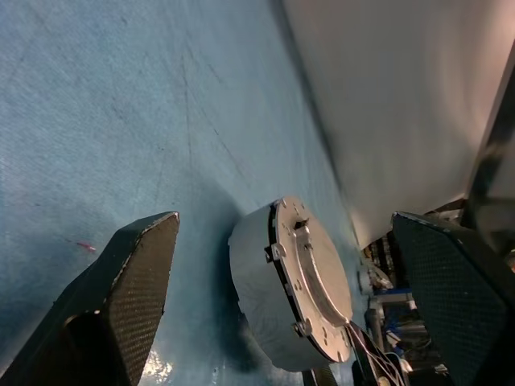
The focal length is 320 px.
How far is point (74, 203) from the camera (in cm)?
9.6
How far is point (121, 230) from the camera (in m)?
0.08
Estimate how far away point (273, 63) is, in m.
0.40
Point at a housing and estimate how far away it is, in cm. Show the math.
Location: (257, 298)
Edges: (269, 203), (313, 367)
Size in the image = sqrt((313 - 269)^2 + (367 - 203)^2) = 170 px
Physical size: about 8.4 cm
Distance = focal length * physical size / size in the image = 320 * 8.4 / 170 = 15.8 cm
